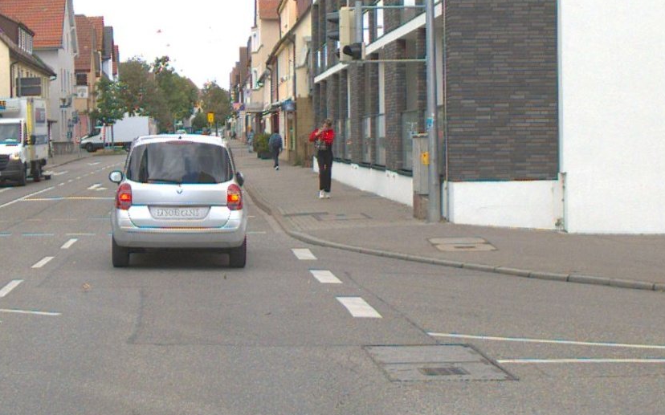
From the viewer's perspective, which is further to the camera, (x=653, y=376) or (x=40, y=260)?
(x=40, y=260)

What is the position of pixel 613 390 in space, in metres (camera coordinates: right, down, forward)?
(1.68, 1.05, 8.10)

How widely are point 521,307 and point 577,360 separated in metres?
3.25

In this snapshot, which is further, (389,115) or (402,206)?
(389,115)

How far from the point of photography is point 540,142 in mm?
21393

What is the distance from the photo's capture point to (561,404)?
7.67 meters

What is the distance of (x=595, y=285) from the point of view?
1517 cm

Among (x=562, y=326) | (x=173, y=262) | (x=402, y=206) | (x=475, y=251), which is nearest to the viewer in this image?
(x=562, y=326)

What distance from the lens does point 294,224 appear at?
2199cm

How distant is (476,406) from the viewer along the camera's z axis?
7.52m

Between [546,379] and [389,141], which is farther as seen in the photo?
[389,141]

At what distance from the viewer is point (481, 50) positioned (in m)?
21.3

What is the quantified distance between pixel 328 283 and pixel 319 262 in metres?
2.64

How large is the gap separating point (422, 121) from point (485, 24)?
3835mm

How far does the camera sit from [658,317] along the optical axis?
11848mm

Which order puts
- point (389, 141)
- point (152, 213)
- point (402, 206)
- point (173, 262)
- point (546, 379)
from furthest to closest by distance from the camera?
point (389, 141), point (402, 206), point (173, 262), point (152, 213), point (546, 379)

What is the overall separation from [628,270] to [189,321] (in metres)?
7.12

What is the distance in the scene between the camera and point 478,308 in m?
12.1

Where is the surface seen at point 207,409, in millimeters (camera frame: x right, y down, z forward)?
(-698, 1078, 7274)

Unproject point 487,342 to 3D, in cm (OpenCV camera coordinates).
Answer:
(115, 96, 994)

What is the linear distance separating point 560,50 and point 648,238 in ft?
11.3

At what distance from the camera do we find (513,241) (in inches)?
745

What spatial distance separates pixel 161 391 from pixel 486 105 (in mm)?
14136
